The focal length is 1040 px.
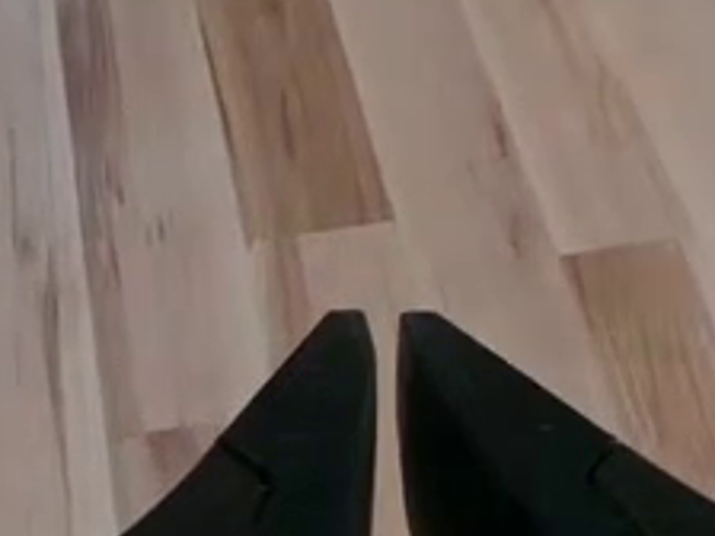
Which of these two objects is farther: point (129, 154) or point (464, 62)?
point (464, 62)

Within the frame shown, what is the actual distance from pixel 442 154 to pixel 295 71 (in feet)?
0.172

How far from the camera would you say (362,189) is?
30.1cm

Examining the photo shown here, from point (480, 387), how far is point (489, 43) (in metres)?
0.263

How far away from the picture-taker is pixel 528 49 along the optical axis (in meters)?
0.335

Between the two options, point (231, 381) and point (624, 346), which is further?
point (624, 346)

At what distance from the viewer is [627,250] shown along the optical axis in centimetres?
30.5

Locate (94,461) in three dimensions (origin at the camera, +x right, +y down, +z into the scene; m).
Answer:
(-0.064, 0.047, 0.253)

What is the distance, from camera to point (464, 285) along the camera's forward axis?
0.291 m

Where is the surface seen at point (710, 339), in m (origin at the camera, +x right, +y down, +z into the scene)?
(0.097, 0.019, 0.295)

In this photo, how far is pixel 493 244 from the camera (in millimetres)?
299

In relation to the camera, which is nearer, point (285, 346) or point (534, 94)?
point (285, 346)

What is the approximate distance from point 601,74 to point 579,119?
21 mm

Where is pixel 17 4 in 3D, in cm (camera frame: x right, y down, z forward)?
(-10.7, -8.3, 31.3)

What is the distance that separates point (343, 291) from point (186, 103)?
0.248 feet

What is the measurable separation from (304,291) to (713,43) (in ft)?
0.557

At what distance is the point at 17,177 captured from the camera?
0.938ft

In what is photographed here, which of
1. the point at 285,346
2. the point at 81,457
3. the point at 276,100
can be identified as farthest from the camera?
the point at 276,100

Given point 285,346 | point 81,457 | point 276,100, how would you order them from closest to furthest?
point 81,457
point 285,346
point 276,100

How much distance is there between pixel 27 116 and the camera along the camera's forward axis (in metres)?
0.295

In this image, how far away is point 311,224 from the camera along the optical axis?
0.962 ft

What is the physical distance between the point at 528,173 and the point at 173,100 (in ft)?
0.356

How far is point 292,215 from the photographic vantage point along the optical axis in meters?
0.293
